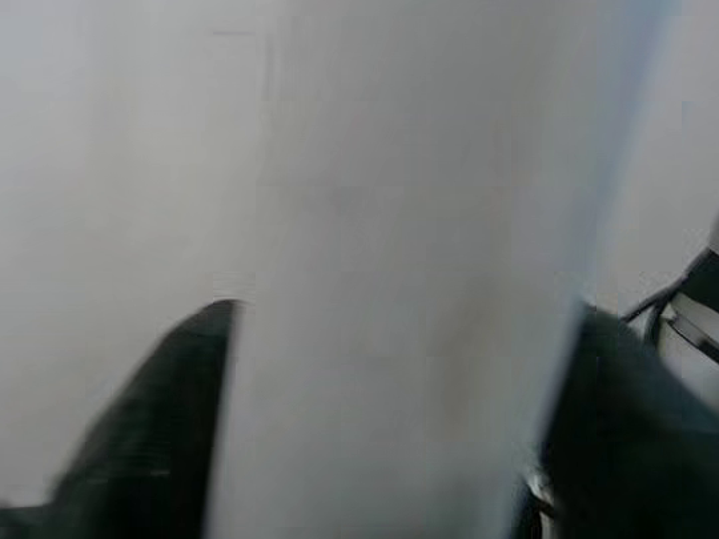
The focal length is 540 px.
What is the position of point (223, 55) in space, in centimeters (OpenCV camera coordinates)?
(-9.9, -15.5, 38.2)

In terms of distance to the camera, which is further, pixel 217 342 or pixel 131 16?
pixel 131 16

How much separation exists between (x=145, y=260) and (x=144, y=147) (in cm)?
8.8

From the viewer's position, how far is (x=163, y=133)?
15.49 inches

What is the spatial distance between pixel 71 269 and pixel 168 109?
14.6 cm

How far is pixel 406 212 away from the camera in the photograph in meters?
0.06

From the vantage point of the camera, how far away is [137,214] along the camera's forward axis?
0.41m

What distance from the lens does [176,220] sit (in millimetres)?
415

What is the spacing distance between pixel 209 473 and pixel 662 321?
282 millimetres

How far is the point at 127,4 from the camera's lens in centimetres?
36.1

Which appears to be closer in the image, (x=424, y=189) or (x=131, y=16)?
(x=424, y=189)

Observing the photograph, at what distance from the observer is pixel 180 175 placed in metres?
0.41

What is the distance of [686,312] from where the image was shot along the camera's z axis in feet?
0.91

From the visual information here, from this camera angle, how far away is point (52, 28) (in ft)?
1.17

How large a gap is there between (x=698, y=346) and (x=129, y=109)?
38.5cm

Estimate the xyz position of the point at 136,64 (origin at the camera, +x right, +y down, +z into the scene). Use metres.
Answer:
(-0.159, -0.146, 0.375)

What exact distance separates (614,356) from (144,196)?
0.39m

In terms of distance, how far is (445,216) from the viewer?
0.07m

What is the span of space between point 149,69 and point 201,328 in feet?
1.17

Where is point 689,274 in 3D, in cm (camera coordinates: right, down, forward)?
(17.9, 0.3, 29.7)

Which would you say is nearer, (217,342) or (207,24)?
(217,342)
